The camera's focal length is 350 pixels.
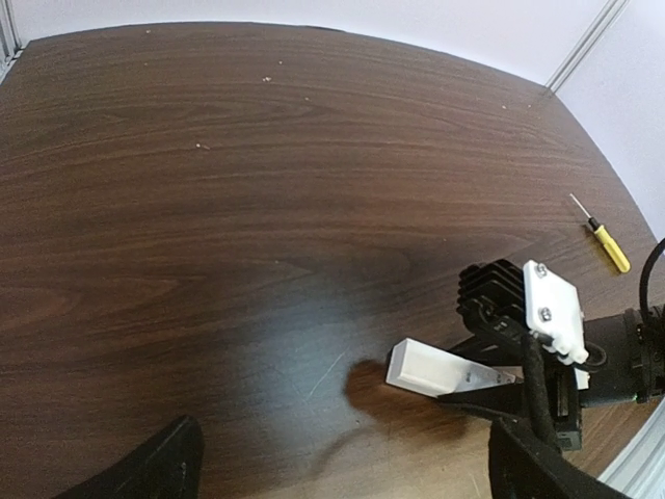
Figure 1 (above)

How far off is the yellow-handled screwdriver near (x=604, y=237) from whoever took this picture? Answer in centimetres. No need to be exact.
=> about 42 centimeters
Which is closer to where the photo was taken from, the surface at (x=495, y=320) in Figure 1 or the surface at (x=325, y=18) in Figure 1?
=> the surface at (x=495, y=320) in Figure 1
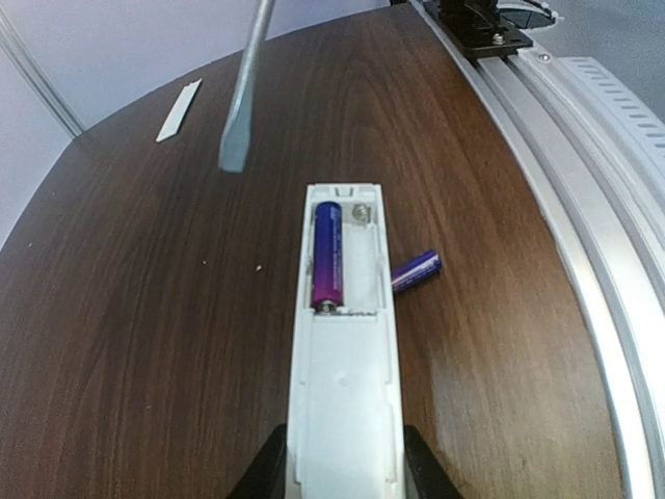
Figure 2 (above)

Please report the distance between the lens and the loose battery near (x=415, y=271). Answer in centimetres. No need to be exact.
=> about 15 centimeters
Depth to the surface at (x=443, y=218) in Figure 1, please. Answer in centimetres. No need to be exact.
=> about 34 centimeters
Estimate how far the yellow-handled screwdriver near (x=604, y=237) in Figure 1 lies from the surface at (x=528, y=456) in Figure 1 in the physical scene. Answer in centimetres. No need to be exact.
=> about 50 centimeters
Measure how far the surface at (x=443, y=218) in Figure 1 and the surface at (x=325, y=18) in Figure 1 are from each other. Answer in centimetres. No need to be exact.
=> about 43 centimeters
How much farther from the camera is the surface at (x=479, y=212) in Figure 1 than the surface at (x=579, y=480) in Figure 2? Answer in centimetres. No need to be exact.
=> 27 centimeters
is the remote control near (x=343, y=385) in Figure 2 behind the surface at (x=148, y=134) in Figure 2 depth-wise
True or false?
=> false
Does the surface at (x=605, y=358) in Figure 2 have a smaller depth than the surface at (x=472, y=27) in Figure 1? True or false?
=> true
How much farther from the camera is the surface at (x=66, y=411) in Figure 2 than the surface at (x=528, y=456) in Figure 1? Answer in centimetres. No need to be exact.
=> 10 centimeters
